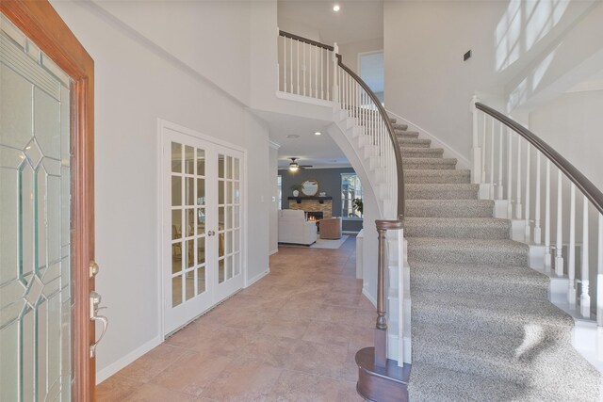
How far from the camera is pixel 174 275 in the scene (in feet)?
9.07

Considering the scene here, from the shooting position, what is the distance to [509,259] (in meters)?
2.33

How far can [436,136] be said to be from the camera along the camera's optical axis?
4.52 meters

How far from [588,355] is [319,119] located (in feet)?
12.9

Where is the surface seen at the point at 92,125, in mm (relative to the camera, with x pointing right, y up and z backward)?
(-898, 324, -1169)

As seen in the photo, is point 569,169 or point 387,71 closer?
point 569,169

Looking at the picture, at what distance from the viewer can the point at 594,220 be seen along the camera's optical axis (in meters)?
2.96

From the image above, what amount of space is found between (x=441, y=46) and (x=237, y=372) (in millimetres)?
5341

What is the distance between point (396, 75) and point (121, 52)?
490 centimetres

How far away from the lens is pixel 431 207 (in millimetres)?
2975

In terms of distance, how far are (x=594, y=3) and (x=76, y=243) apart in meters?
3.68

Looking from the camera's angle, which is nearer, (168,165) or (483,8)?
(168,165)

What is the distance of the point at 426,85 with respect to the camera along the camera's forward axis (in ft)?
15.7

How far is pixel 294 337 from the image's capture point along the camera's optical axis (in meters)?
2.61

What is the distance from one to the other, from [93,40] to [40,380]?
2153 mm

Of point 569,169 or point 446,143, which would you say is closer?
point 569,169

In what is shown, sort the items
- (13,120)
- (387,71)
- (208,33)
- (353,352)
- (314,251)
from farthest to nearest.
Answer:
(314,251), (387,71), (208,33), (353,352), (13,120)

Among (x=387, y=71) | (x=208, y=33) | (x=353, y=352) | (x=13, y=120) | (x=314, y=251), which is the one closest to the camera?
(x=13, y=120)

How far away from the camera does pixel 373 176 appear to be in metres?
3.54

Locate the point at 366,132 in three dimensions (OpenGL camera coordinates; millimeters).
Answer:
(982, 1047, -4133)

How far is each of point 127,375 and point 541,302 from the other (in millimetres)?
3142

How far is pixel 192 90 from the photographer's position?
9.75ft

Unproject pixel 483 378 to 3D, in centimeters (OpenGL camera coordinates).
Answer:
(111, -108, -165)
